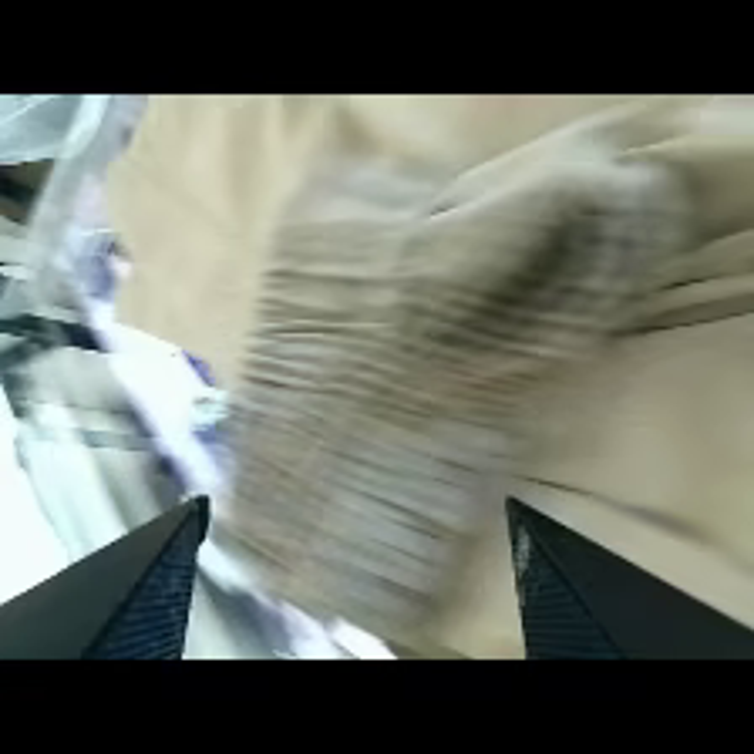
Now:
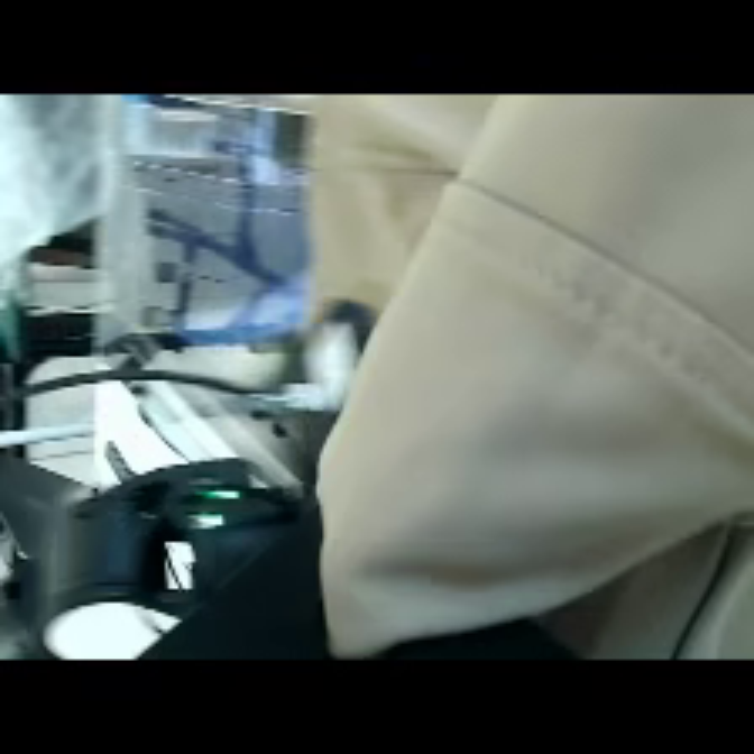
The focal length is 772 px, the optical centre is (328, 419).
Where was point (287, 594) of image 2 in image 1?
on the gripper
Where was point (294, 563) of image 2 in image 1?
on the gripper
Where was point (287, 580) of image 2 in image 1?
on the gripper
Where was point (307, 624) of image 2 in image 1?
on the gripper
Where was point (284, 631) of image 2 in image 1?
on the gripper
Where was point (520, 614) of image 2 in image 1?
on the gripper
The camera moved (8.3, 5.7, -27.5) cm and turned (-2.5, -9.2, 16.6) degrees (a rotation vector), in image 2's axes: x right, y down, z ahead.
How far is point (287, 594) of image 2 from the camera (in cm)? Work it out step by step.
In image 1: it moves with the camera, so can't triangulate
Estimated depth ≈ 11.9 cm
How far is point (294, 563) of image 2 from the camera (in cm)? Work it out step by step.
In image 1: it moves with the camera, so can't triangulate
Estimated depth ≈ 13.0 cm
